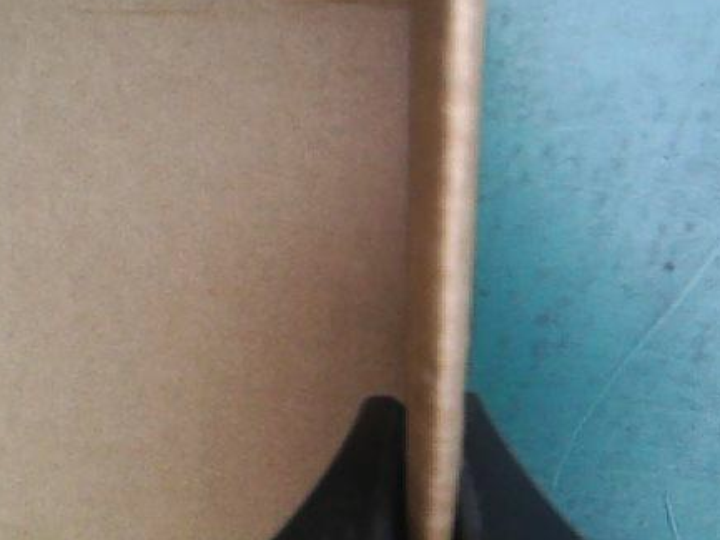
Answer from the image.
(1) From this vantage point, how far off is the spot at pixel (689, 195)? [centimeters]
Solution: around 17.5 cm
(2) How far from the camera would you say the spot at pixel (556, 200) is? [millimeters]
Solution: around 179 mm
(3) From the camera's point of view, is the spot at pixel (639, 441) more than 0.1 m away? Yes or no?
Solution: yes
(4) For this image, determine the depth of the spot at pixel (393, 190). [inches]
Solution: around 7.0 in
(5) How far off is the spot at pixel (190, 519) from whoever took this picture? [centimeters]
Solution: around 19.3 cm
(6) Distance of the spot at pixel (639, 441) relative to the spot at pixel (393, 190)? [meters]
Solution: around 0.078 m
